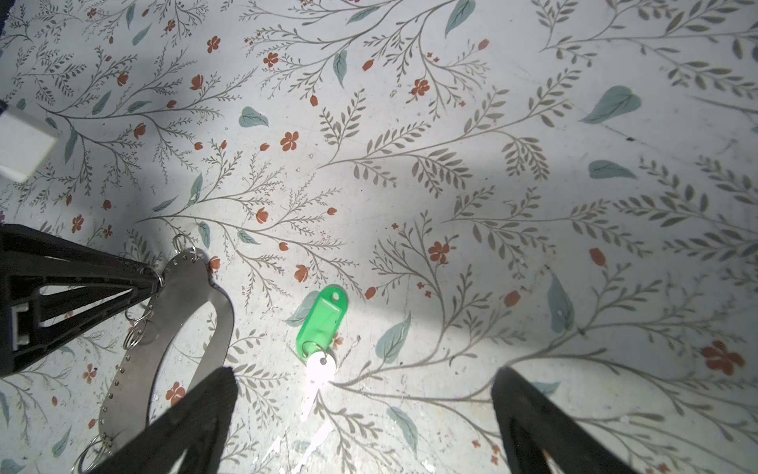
Ignoring sideways offset, the green tag located at [322, 318] is ahead of the fingertips along the approach axis by 2.9 inches.
The side offset from the fingertips to the green tag located at [322, 318] works out to 1.1 inches to the left.
